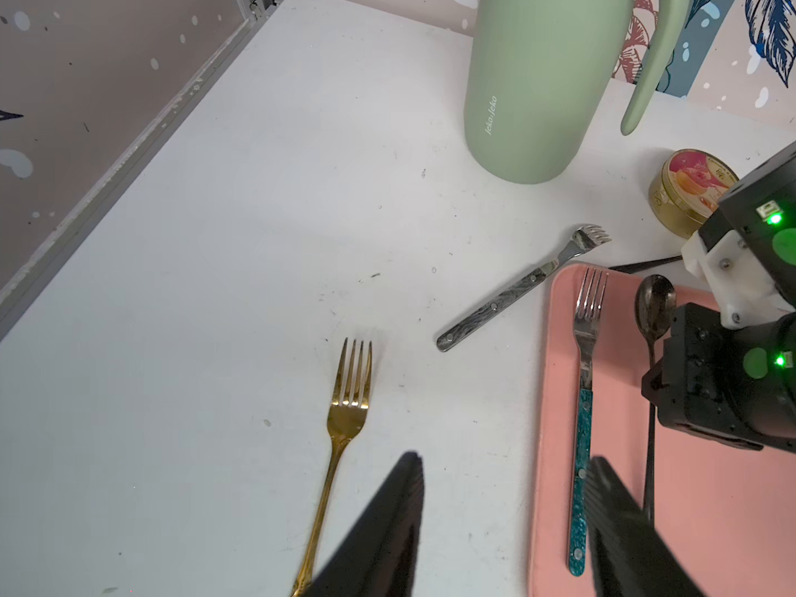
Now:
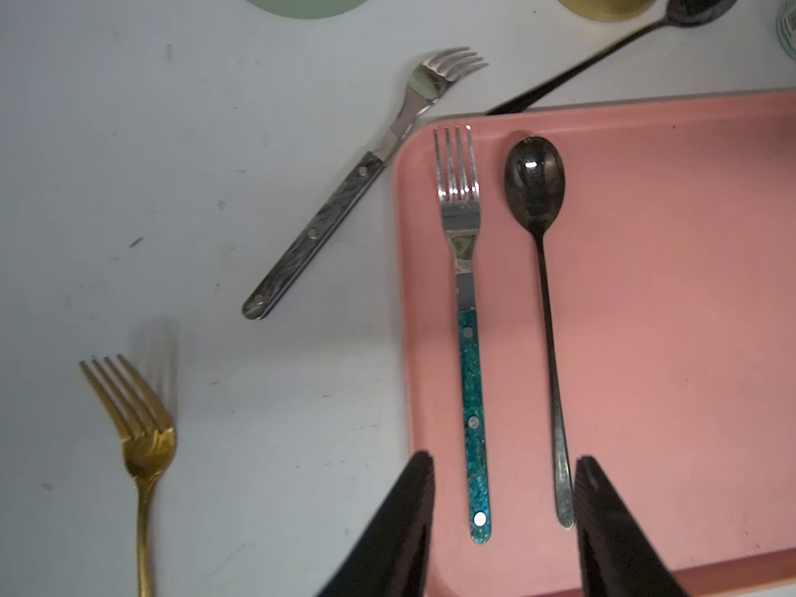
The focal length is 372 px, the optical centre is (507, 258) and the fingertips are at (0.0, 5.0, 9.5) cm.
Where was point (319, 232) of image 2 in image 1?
[498, 307]
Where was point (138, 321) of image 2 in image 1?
[362, 326]
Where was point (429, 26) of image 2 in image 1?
[579, 208]
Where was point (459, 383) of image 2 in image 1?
[572, 441]
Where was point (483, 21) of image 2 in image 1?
[610, 215]
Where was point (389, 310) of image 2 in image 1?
[529, 375]
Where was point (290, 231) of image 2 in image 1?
[475, 301]
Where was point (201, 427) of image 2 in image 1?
[384, 414]
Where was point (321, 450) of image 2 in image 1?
[464, 462]
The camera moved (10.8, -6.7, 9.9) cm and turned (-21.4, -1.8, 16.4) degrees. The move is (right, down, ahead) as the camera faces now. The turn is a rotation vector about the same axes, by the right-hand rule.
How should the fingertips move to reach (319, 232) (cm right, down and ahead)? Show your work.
Same point in image 1: (498, 307)
Lens distortion: small
With the camera's turn undone = (498, 307) rotated by (21.4, 1.8, -16.4) degrees = (504, 167)
Parallax in x = 504 − 319 = 185 px
Pixels from centre = 504 − 507 = -3 px
Depth = (focal length × move right − pixels from centre × move ahead) / parallax = (372 × 10.8 − (-3) × 9.9) / 185 = (4017.6 − (-29.7)) / 185 = 4047.3 / 185 = 21.9 cm
Right of the camera = (x − centre x) × depth / focal length = (319 − 507) × 21.9 / 372 = -11.1 cm
Down from the camera = (y − centre y) × depth / focal length = (232 − 258) × 21.9 / 372 = -1.5 cm
From the fingertips = (right, down, depth) − fingertips = (-11.1, -1.5, 21.9) − (0.0, 5.0, 9.5) = (-11.1, -6.5, 12.4) cm
Between the fingers? no
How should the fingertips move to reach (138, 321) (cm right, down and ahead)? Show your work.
Same point in image 1: (362, 326)
Lens distortion: small
With the camera's turn undone = (362, 326) rotated by (21.4, 1.8, -16.4) degrees = (382, 223)
Parallax in x = 382 − 138 = 244 px
Pixels from centre = 382 − 507 = -125 px
Depth = (focal length × move right − pixels from centre × move ahead) / parallax = (372 × 10.8 − (-125) × 9.9) / 244 = (4017.6 − (-1237.5)) / 244 = 5255.1 / 244 = 21.5 cm
Right of the camera ≈ -21.4 cm
Down from the camera ≈ 3.5 cm
From the fingertips = (right, down, depth) − fingertips = (-21.4, 3.5, 21.5) − (0.0, 5.0, 9.5) = (-21.4, -1.5, 12.0) cm
Between the fingers? no
